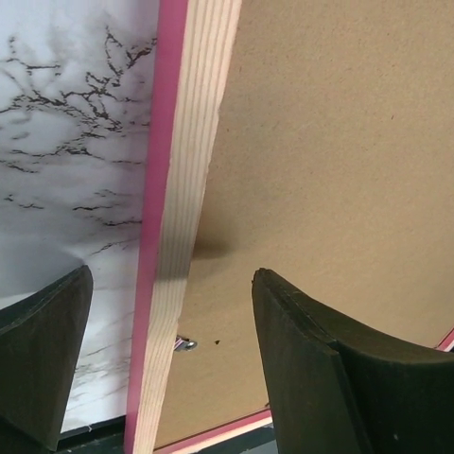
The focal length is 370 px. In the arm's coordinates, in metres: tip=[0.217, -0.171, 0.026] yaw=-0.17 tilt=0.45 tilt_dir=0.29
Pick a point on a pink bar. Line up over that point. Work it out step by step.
Pink bar: at (166, 70)
Where the gripper would land: (172, 276)
Error right in the picture ≈ 0.003 m
Error up in the picture ≈ 0.078 m
Picture right, in the arm's axes = (cos(yaw), sin(yaw)) = (cos(-0.17), sin(-0.17)) = (0.986, -0.169)
Picture up, in the arm's axes = (-sin(yaw), cos(yaw)) = (0.169, 0.986)
Move = error right × picture right + error up × picture up = 0.003 × (0.986, -0.169) + 0.078 × (0.169, 0.986) = (0.016, 0.076) m
New position = tip + move = (0.217, -0.171) + (0.016, 0.076) = (0.233, -0.095) m
Distance to move = √(0.016² + 0.076²) = 0.078 m
Lined up already (within 0.02 m)? 0.078 ≥ 0.02, so no
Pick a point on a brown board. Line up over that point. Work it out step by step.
Brown board: at (348, 186)
Where the gripper would land: (172, 276)
Error right in the picture ≈ 0.092 m
Error up in the picture ≈ 0.015 m
Picture right, in the arm's axes = (cos(yaw), sin(yaw)) = (cos(-0.17), sin(-0.17)) = (0.986, -0.169)
Picture up, in the arm's axes = (-sin(yaw), cos(yaw)) = (0.169, 0.986)
Move = error right × picture right + error up × picture up = 0.092 × (0.986, -0.169) + 0.015 × (0.169, 0.986) = (0.093, -0.001) m
New position = tip + move = (0.217, -0.171) + (0.093, -0.001) = (0.310, -0.172) m
Distance to move = √(0.093² + (-0.001)²) = 0.093 m
Lined up already (within 0.02 m)? 0.093 ≥ 0.02, so no
